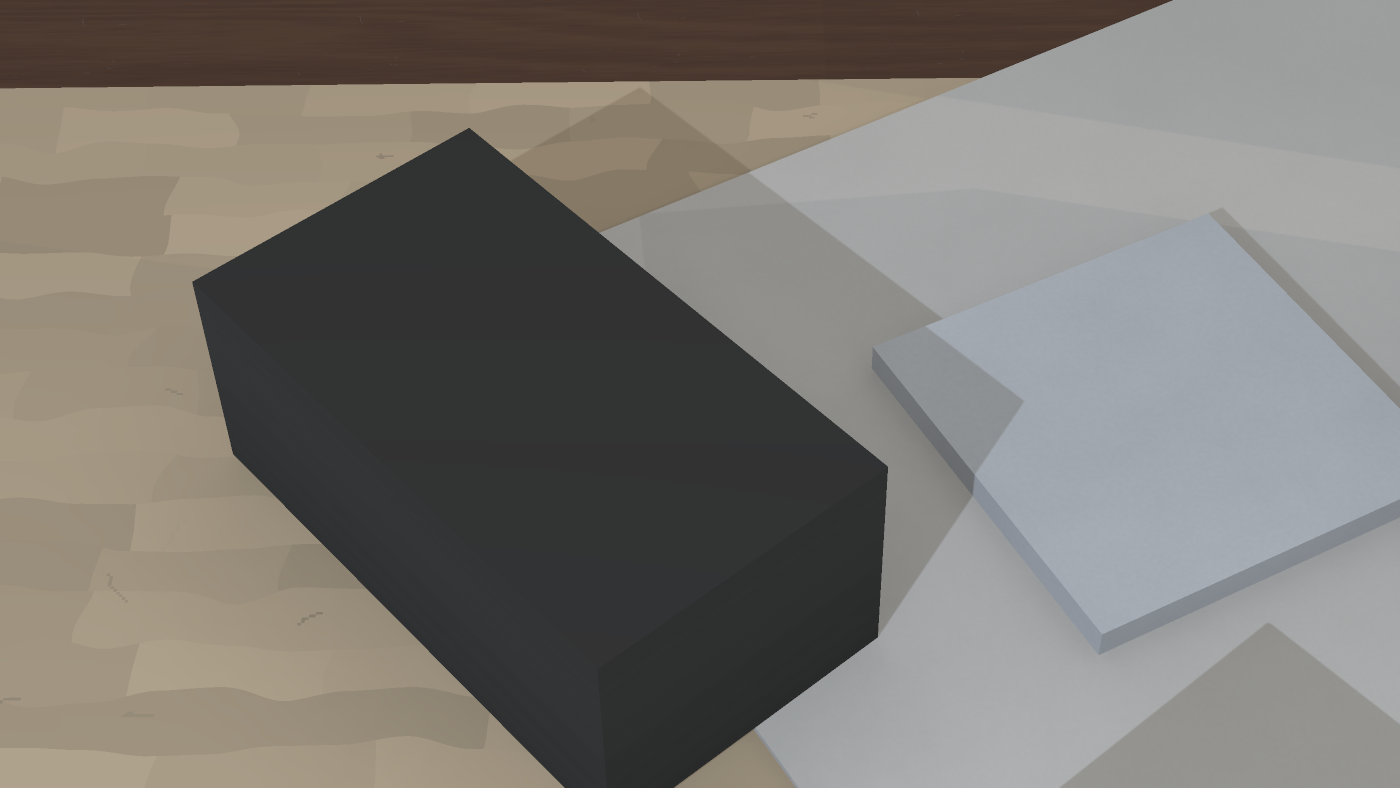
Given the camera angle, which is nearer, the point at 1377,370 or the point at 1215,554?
the point at 1215,554

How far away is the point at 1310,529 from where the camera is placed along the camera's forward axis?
428 millimetres

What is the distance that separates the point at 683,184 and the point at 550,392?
0.367 ft

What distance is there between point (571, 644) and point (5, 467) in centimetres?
14.1

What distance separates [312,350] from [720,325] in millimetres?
94

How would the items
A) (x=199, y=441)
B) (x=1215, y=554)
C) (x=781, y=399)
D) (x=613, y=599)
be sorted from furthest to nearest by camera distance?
(x=199, y=441), (x=1215, y=554), (x=781, y=399), (x=613, y=599)

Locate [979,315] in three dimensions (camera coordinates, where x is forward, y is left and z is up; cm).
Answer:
(46.5, -5.3, 1.5)

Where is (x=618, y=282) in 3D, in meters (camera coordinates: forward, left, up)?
(0.417, 0.014, 0.019)

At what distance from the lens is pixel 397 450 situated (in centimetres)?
39.2

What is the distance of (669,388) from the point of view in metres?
0.400

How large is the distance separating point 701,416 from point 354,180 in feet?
0.453

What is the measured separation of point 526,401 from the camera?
0.399m

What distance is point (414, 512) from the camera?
15.35 inches

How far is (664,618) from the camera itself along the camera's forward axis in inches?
14.49

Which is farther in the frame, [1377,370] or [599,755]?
[1377,370]

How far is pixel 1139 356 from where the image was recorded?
457 millimetres

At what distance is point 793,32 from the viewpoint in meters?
1.608
